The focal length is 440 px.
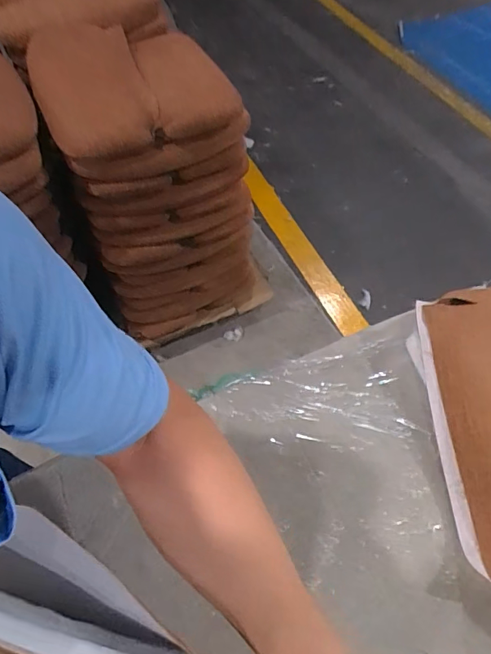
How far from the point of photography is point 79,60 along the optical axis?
102.2 cm

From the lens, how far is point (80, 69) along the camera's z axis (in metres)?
1.001

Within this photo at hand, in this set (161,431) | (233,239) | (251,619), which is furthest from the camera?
(233,239)

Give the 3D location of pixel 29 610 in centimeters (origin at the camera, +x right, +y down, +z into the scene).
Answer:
(-16.7, 22.0, 34.4)

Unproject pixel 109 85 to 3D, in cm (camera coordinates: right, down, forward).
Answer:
(-30.2, -53.5, 98.4)

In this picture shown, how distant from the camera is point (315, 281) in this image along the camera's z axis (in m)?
1.760

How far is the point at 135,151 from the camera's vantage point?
974mm

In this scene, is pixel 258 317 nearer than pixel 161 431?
No

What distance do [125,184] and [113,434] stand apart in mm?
836

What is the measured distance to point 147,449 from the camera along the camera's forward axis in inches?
13.29

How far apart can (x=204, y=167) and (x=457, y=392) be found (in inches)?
30.73

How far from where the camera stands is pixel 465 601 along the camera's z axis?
50.0 cm

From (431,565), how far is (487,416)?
19.1cm

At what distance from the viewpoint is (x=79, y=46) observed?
3.469 feet

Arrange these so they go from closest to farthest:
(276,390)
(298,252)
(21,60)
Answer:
(276,390), (21,60), (298,252)

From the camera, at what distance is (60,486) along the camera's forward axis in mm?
564

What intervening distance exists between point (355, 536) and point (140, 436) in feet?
1.114

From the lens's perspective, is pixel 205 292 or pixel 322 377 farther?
pixel 205 292

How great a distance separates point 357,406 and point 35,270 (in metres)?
0.490

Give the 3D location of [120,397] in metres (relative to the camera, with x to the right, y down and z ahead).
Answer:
(-0.084, 0.047, 0.298)

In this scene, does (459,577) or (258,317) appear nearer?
(459,577)

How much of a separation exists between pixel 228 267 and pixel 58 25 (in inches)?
29.58

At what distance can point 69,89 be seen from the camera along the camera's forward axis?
37.98 inches
